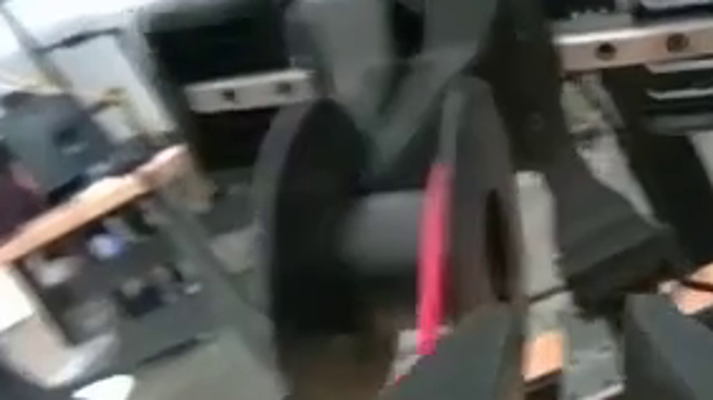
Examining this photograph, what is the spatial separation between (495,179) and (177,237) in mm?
2754

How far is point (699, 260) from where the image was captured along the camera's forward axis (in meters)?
0.948

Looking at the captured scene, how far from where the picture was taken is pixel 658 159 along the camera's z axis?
96.1cm

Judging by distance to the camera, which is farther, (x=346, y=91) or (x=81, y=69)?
(x=81, y=69)

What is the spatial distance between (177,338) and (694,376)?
10.875 feet

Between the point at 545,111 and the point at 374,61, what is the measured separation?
51 mm

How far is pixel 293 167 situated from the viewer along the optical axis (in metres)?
0.179

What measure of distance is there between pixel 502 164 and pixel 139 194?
272.2cm

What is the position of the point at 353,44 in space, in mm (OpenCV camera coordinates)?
(0, -43, 229)

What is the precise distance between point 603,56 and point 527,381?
55.1cm

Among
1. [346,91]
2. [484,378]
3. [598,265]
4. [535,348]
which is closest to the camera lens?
[484,378]

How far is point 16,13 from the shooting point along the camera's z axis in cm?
476.2

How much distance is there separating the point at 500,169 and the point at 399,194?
4.2cm

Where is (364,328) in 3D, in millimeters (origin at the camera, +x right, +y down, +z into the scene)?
(2, 28, 181)

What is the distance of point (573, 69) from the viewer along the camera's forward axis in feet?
0.772

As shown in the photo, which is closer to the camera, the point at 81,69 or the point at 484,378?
the point at 484,378

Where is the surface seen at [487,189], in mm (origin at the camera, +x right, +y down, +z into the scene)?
(33, -3, 203)

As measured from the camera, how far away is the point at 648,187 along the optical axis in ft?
3.160

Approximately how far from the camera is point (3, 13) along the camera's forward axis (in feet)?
15.520

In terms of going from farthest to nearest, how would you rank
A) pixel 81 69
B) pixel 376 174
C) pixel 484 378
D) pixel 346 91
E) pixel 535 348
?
pixel 81 69
pixel 535 348
pixel 346 91
pixel 376 174
pixel 484 378

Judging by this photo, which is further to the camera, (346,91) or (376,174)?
(346,91)

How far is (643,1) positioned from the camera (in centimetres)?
23.0

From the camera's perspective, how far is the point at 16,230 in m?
3.229
